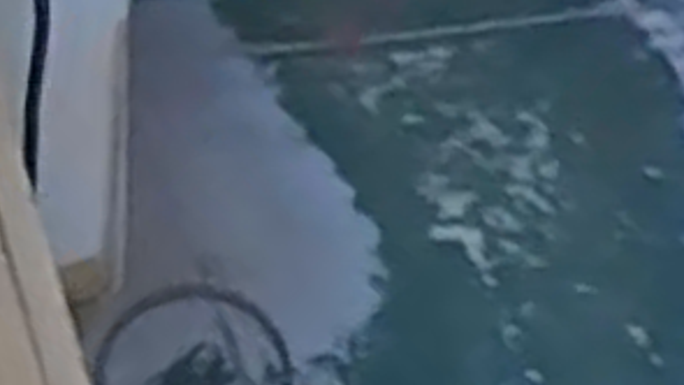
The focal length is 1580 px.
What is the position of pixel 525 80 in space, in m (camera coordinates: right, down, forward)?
(0.275, -0.169, 2.427)

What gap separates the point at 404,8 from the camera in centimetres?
255.0

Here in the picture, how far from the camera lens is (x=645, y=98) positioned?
242.0 cm

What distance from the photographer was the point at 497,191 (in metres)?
2.218

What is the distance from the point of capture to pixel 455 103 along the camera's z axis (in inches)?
92.74

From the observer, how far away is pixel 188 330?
6.249 ft

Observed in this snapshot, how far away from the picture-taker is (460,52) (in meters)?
2.464

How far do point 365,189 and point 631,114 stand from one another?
465 mm

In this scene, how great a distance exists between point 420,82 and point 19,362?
1.718 metres

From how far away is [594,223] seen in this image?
2.215 meters

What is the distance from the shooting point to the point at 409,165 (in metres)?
2.212

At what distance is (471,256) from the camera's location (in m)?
2.106

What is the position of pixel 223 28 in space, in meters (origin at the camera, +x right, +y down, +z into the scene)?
(-0.169, -0.233, 2.268)

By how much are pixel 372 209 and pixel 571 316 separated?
0.302m

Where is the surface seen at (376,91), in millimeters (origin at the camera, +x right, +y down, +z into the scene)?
(50, -146, 2319)
